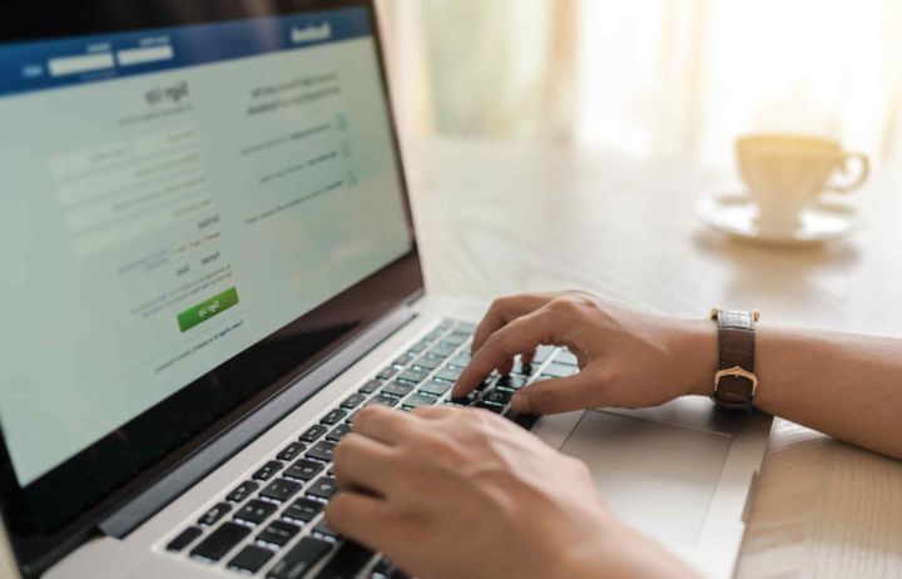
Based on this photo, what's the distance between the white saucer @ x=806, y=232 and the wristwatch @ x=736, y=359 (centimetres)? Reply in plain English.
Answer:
Roughly 31.1 centimeters in a straight line.
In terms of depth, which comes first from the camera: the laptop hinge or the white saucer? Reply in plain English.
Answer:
That's the laptop hinge.
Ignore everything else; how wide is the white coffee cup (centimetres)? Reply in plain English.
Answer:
About 9.4 centimeters, judging by the image.
